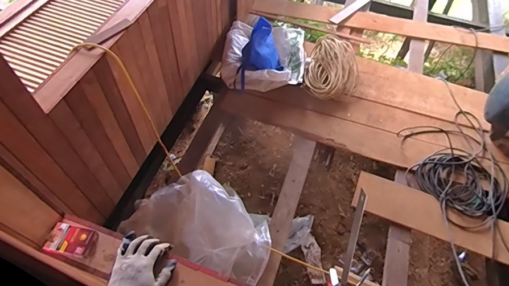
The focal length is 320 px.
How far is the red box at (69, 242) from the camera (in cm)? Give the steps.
Edge pixels: (49, 236), (93, 244)
Actual span ≈ 9.5 cm
Span in pixels = sqrt((93 - 49)^2 + (244 - 236)^2) = 45 px
Distance = focal length * actual span / span in pixels = 320 * 9.5 / 45 = 67.6 cm
